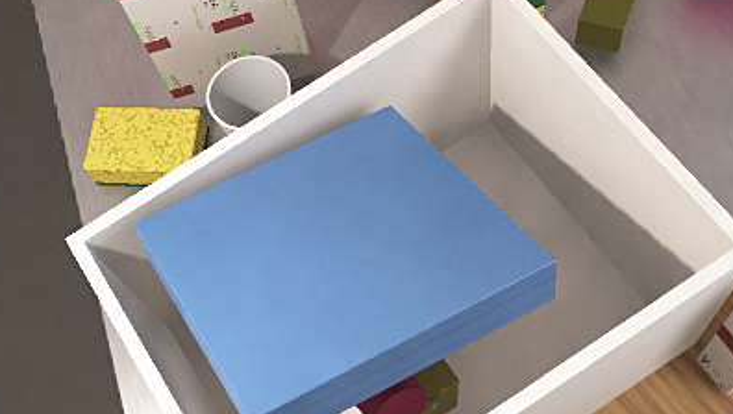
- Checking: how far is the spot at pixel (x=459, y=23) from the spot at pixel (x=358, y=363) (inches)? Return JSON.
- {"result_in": 12.8}
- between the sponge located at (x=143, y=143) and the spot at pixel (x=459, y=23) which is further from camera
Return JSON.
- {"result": "sponge located at (x=143, y=143)"}
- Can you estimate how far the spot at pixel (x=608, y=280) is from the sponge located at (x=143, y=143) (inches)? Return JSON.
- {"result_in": 18.6}
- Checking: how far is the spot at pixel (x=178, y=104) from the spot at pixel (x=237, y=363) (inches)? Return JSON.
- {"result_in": 18.1}
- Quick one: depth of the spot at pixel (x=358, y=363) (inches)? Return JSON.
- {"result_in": 23.6}
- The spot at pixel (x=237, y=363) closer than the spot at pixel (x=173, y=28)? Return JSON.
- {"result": true}
